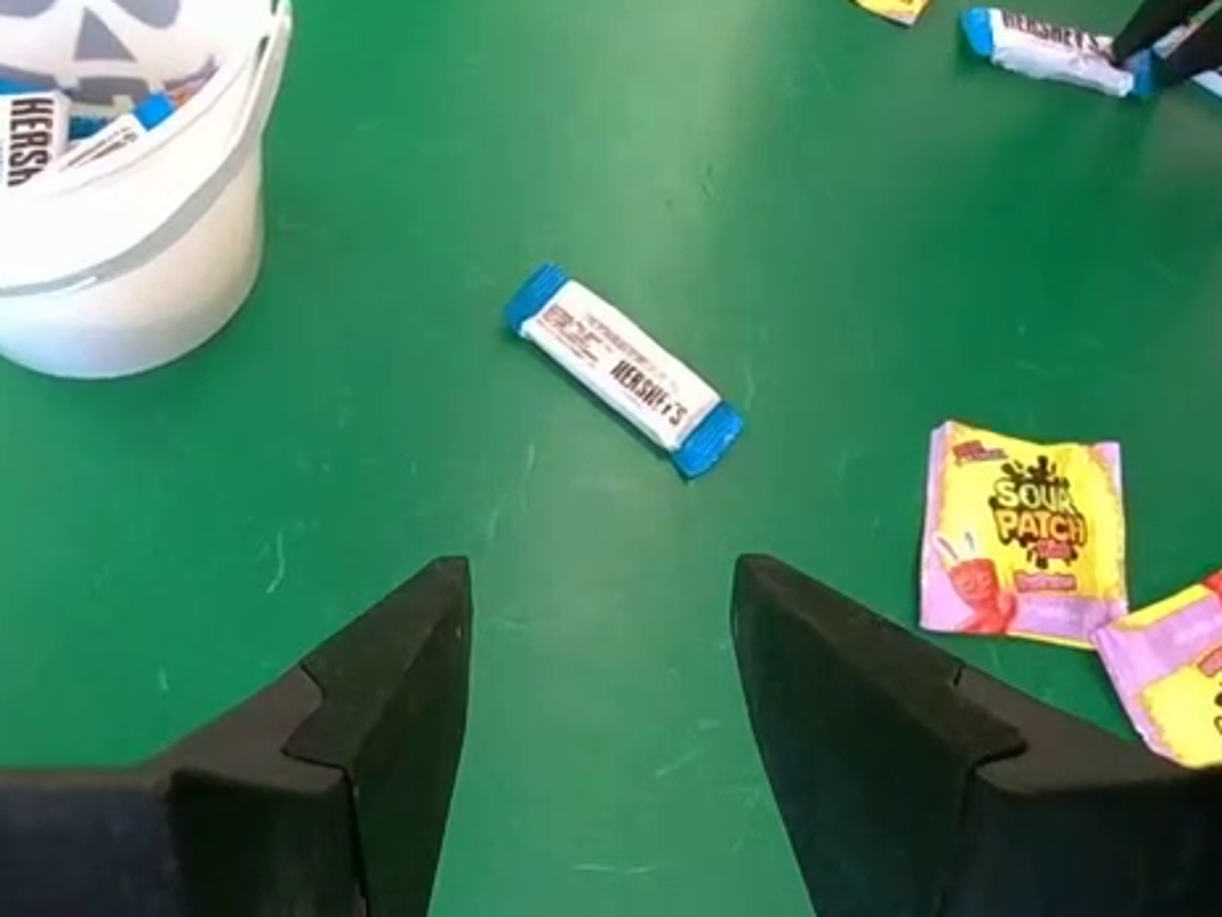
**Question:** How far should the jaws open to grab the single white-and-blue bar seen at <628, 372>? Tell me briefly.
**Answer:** Around 30 millimeters, I'd say.

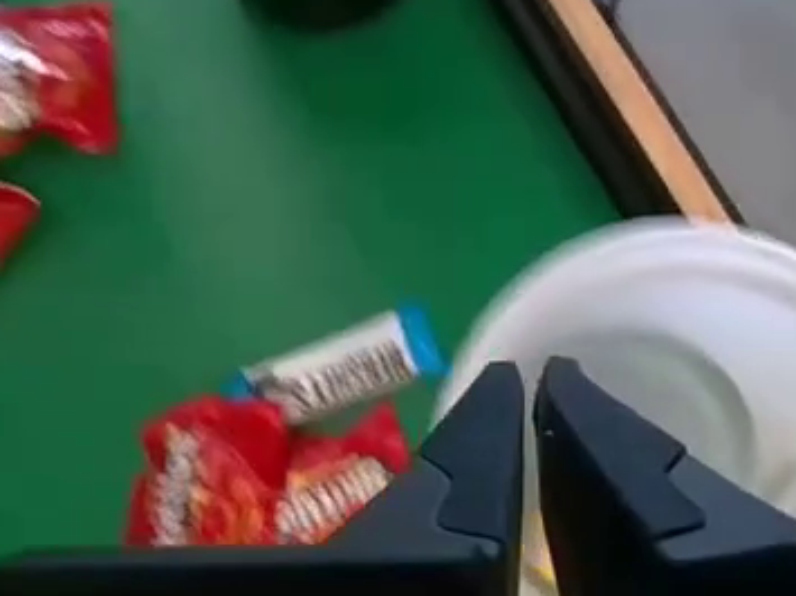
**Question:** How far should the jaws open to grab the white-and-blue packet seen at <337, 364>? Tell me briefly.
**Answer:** Around 33 millimeters, I'd say.

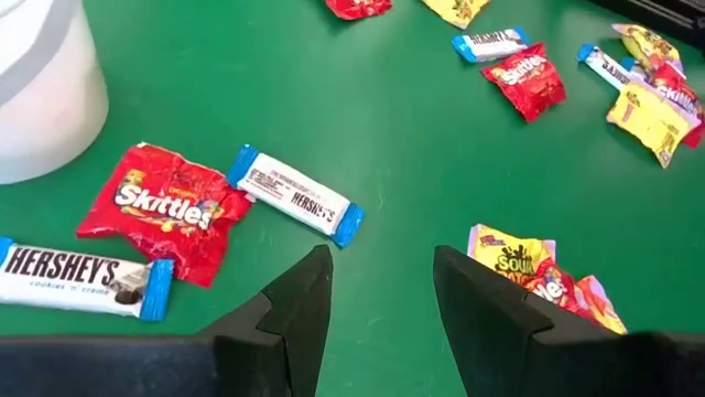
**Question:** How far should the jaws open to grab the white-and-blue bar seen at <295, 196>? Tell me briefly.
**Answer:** Around 30 millimeters, I'd say.

